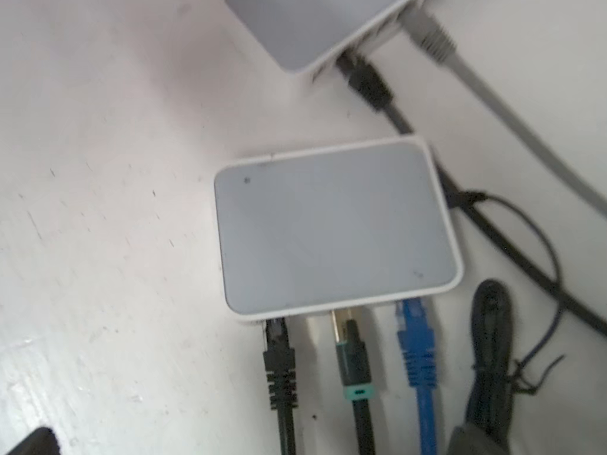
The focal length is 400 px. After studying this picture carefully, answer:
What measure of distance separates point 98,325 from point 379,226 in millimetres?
139

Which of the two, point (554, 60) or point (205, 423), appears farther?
point (554, 60)

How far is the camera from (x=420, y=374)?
0.597ft

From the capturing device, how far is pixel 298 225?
18.1cm

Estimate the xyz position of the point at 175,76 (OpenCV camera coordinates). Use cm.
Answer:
(-7.6, -8.3, 22.4)

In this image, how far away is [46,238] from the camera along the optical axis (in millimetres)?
189

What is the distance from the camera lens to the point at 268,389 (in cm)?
17.1

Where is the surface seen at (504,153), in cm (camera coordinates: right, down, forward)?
(10.6, -3.7, 22.7)

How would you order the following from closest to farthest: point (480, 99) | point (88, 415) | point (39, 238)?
point (88, 415) → point (39, 238) → point (480, 99)

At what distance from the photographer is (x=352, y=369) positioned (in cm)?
17.4

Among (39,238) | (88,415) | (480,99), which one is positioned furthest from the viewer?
(480,99)

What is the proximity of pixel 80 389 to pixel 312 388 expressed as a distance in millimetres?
105

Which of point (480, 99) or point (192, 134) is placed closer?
point (192, 134)

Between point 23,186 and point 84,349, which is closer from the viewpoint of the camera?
point 84,349

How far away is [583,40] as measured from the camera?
0.26 meters

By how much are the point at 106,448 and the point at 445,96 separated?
0.24 metres

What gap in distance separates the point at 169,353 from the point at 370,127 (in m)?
0.15

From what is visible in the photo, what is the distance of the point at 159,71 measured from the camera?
22.5 cm

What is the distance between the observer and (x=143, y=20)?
9.24 inches

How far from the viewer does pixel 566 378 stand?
0.19 metres

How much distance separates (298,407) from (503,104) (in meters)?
0.19

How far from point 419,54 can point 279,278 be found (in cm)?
15.6

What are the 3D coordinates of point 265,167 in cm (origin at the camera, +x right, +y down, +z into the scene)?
(-1.9, -2.7, 18.7)
